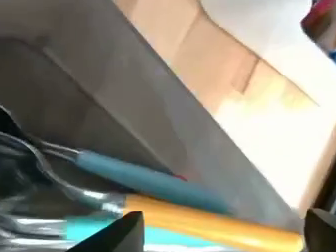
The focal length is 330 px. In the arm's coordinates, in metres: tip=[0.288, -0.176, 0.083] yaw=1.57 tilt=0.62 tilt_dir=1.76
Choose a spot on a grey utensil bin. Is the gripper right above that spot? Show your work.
Grey utensil bin: pixel (33, 125)
Spot straight below the gripper: (149, 185)
Error right in the image: about -0.044 m
Error up in the image: about 0.029 m
Image right, in the arm's axes = (cos(yaw), sin(yaw)) = (cos(1.57), sin(1.57)) = (0.001, 1.000)
Image up, in the arm's axes = (-sin(yaw), cos(yaw)) = (-1.000, 0.001)
Move = error right * image right + error up * image up = -0.044 * (0.001, 1.000) + 0.029 * (-1.000, 0.001) = (-0.029, -0.044) m
Target = tip + move = (0.288, -0.176) + (-0.029, -0.044) = (0.259, -0.220) m
Distance to move = sqrt((-0.029)^2 + (-0.044)^2) = 0.053 m
Lined up (within 0.02 m)? 0.053 >= 0.02, so no
